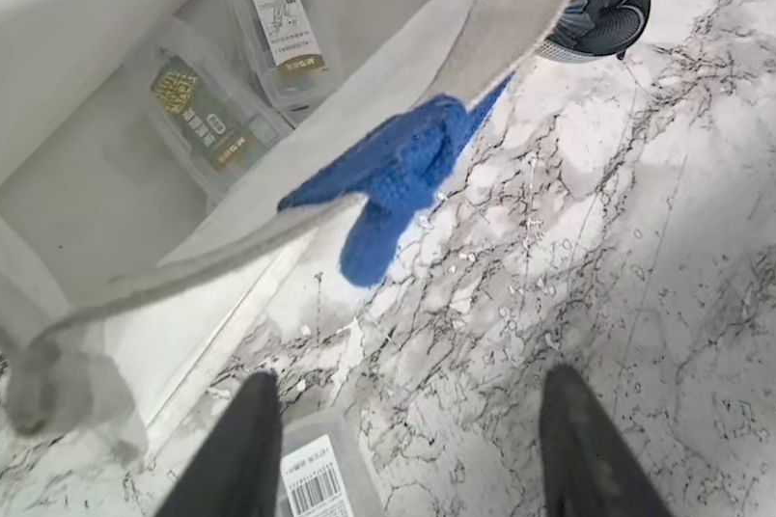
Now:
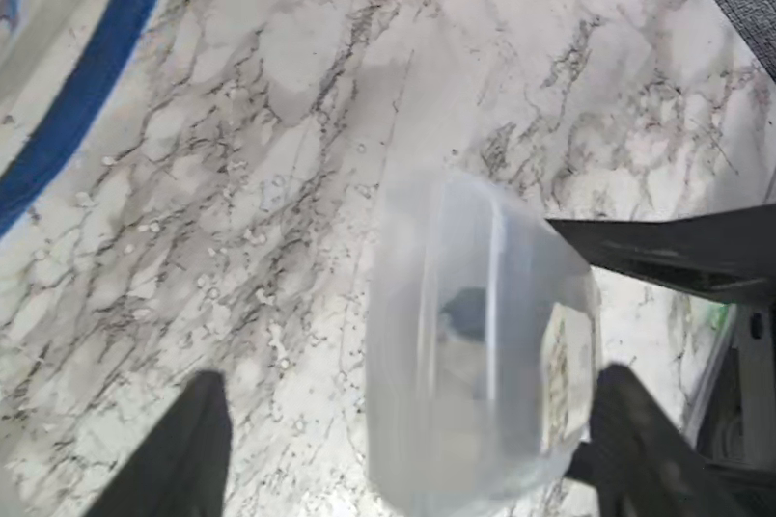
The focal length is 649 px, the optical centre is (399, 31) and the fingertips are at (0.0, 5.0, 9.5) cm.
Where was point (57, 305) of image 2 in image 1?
[402, 298]
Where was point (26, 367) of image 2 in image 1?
[379, 340]
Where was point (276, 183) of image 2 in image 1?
[564, 246]
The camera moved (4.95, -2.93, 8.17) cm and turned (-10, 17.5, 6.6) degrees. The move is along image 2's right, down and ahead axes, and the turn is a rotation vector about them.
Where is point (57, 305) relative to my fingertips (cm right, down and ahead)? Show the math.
In image 1: (402, 298)
Lens distortion: small
Without the rotation = (402, 298) rotated by (10, -17.5, -6.6) degrees = (228, 190)
Shift in x = 228 - 57 = 171 px
Pixels from centre = 228 - 399 = -171 px
Depth = (focal length · move right - pixels from centre · move ahead) / shift = (649 · 4.95 - (-171) · 8.17) / 171 = (3212.55 - (-1397.07)) / 171 = 4609.62 / 171 = 27.0 cm
Right of the camera ≈ -14.3 cm
Down from the camera ≈ 10.7 cm
Offset = (right, down, depth) - fingertips = (-14.3, 10.7, 27.0) - (0.0, 5.0, 9.5) = (-14.3, 5.7, 17.5) cm
Between the fingers? no
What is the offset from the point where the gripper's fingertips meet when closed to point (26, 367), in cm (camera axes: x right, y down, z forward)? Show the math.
In image 1: (379, 340)
Lens distortion: small
Without the rotation = (379, 340) rotated by (10, -17.5, -6.6) degrees = (210, 233)
Shift in x = 210 - 26 = 184 px
Pixels from centre = 210 - 399 = -189 px
Depth = (focal length · move right - pixels from centre · move ahead) / shift = (649 · 4.95 - (-189) · 8.17) / 184 = (3212.55 - (-1544.13)) / 184 = 4756.68 / 184 = 25.9 cm
Right of the camera ≈ -15.0 cm
Down from the camera ≈ 12.5 cm
Offset = (right, down, depth) - fingertips = (-15.0, 12.5, 25.9) - (0.0, 5.0, 9.5) = (-15.0, 7.5, 16.4) cm
Between the fingers? no
